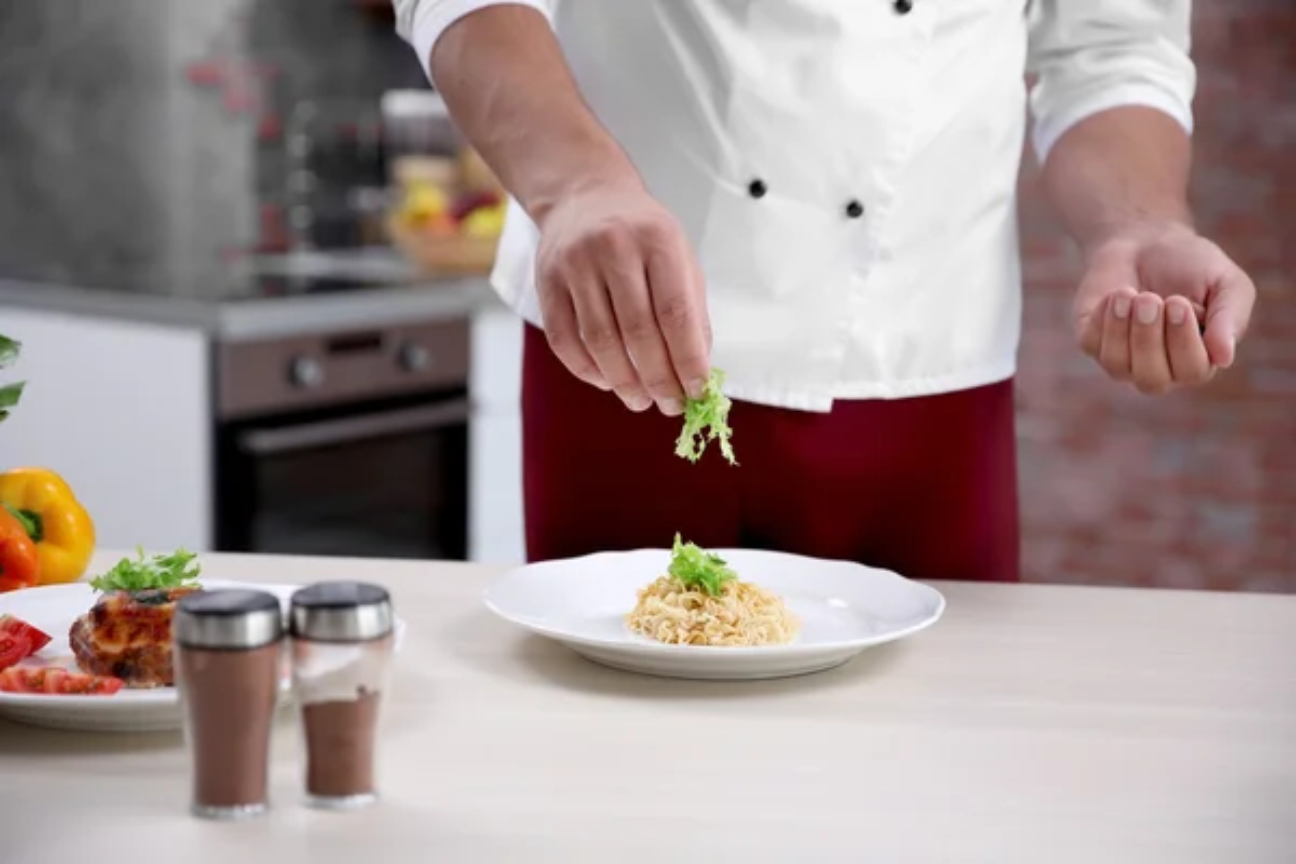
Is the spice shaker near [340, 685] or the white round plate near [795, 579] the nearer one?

The spice shaker is nearer.

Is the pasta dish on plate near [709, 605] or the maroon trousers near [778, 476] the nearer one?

The pasta dish on plate is nearer.

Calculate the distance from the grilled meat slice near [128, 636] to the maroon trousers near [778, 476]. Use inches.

About 24.9in.

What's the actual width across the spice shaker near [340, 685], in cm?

About 4.5cm across.

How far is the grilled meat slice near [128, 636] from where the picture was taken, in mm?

Looks like 1673mm.

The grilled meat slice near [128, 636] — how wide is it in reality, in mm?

Just about 77mm.

